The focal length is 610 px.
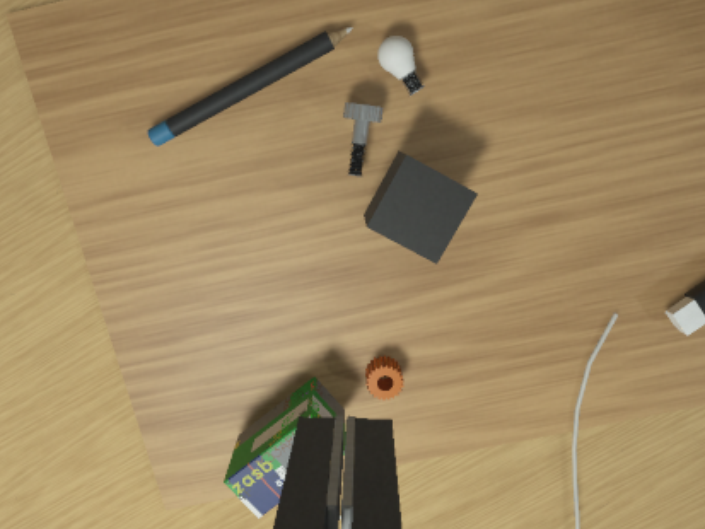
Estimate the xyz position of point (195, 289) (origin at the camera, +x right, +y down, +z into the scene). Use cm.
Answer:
(-10.7, 1.7, 40.9)

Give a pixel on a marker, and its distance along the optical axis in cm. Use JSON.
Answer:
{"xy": [246, 86], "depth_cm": 36.8}

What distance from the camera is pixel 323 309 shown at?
41.4cm

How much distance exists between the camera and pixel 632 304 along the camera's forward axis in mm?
419

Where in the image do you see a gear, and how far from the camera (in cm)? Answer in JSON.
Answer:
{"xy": [384, 384], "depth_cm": 41.8}

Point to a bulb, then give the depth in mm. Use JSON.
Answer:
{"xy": [400, 62], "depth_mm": 359}

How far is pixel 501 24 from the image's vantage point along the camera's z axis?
37.4 centimetres

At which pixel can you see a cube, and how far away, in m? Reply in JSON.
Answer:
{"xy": [419, 207], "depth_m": 0.352}

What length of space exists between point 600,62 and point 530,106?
50mm

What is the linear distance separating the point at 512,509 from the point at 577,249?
0.661 feet

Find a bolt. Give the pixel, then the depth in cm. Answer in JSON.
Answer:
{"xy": [361, 132], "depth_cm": 37.1}

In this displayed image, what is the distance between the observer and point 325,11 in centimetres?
37.0

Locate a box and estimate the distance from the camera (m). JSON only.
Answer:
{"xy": [273, 446], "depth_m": 0.372}

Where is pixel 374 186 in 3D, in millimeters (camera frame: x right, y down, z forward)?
(14, -51, 396)

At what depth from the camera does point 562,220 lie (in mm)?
404

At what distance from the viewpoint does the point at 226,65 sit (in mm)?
376

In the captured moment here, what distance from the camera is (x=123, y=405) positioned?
1.413 ft

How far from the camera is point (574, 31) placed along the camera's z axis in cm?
37.6
